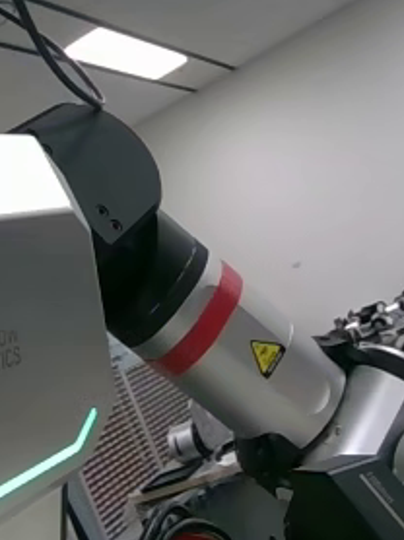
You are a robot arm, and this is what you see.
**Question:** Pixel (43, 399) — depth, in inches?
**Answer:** around 12.8 inches

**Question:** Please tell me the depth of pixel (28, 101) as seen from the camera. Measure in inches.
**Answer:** around 187.4 inches

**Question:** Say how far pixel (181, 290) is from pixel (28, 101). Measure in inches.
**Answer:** around 178.6 inches

